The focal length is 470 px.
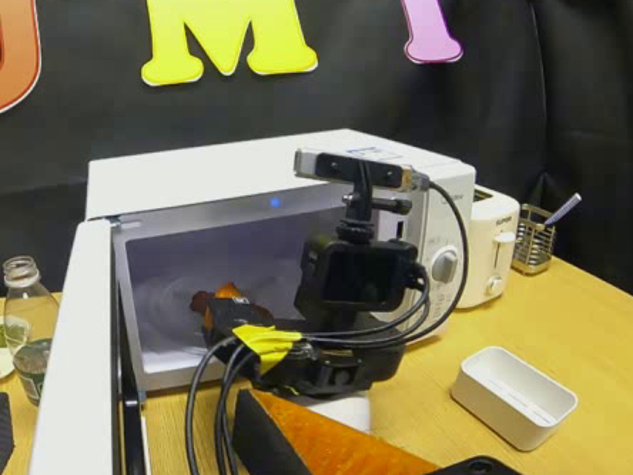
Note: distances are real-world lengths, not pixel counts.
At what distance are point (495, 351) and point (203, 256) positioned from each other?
0.41 m

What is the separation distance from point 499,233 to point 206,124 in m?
0.55

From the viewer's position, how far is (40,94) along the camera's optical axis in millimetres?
617

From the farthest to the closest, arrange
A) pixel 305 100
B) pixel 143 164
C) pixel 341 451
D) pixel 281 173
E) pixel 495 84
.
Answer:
1. pixel 495 84
2. pixel 305 100
3. pixel 143 164
4. pixel 281 173
5. pixel 341 451

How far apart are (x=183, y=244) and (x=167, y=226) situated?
0.22m

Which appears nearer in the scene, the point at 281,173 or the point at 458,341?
the point at 281,173

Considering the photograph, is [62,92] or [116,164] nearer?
[116,164]

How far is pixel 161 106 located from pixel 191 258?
348mm

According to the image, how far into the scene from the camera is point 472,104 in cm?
106.8

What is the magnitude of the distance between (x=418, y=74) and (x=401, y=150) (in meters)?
0.51

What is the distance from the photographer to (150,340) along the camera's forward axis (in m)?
0.50

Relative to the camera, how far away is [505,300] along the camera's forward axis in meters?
0.69

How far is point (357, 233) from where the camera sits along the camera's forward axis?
0.33 meters

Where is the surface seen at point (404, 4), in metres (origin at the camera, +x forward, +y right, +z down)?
(0.912, 0.251, -0.570)

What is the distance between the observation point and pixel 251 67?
0.81 meters

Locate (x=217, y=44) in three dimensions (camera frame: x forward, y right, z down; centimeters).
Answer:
(76.6, -16.1, -40.6)

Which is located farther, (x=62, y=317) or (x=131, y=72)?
(x=131, y=72)

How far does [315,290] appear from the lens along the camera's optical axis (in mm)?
334

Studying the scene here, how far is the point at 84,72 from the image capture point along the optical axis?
0.65m

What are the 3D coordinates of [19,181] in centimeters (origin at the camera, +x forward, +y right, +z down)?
(63.1, -48.7, -10.3)

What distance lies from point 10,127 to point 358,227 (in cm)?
62.1

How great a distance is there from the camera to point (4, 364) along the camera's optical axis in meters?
0.45

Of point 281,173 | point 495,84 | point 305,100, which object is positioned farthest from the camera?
point 495,84
